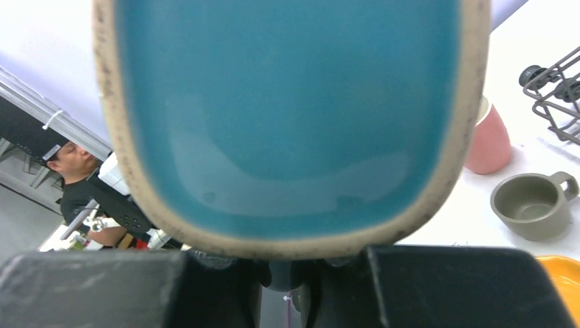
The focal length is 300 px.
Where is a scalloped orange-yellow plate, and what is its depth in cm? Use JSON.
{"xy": [562, 266], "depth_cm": 26.7}
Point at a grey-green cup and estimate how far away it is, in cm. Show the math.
Pixel: (530, 198)
Endpoints: (533, 174), (537, 240)
Span in the image = sqrt((537 - 533)^2 + (240 - 174)^2) = 66 px
Real span ≈ 7.5 cm
Depth = focal length * real span / span in the image = 300 * 7.5 / 66 = 34.1 cm
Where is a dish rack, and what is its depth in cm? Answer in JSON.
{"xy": [538, 75], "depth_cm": 36.1}
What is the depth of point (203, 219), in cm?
6.1
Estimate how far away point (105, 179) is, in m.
0.44
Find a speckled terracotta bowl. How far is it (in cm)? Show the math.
Pixel: (291, 106)
Endpoints: (109, 129), (472, 129)
Span in the image = 472 - 109 = 363 px
Real span ≈ 6.9 cm
Depth = focal length * real span / span in the image = 300 * 6.9 / 363 = 5.7 cm
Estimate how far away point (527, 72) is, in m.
0.38
